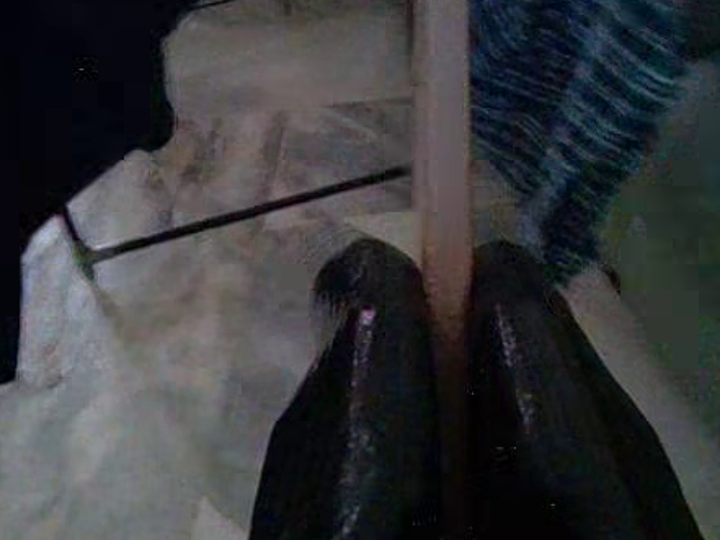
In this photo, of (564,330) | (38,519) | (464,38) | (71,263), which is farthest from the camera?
(71,263)

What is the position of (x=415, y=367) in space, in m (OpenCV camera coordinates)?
(0.006, 0.010, 0.067)

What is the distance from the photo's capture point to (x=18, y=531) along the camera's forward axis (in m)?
0.747

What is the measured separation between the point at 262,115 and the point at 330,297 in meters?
1.078

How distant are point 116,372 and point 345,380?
33.63 inches

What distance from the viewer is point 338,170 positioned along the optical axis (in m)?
1.017

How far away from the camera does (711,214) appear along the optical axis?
496mm

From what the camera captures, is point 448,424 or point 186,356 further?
point 186,356

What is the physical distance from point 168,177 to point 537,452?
1.043 metres

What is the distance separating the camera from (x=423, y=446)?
0.062 m

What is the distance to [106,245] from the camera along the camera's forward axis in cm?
96.6

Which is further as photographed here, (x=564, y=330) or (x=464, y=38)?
(x=464, y=38)

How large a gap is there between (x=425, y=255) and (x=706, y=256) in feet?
1.649

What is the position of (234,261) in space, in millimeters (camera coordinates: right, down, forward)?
(-177, -12, 937)

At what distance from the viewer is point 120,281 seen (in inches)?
36.78

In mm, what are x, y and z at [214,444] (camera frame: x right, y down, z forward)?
(-169, 203, 789)

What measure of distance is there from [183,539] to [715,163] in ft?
2.080

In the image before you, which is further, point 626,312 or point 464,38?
point 626,312

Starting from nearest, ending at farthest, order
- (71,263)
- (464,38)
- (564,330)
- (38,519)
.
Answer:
(564,330) < (464,38) < (38,519) < (71,263)

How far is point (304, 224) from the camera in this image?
0.969 m

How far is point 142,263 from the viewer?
0.950m

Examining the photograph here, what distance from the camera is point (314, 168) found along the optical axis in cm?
102.4

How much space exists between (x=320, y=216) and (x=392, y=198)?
11.0 centimetres
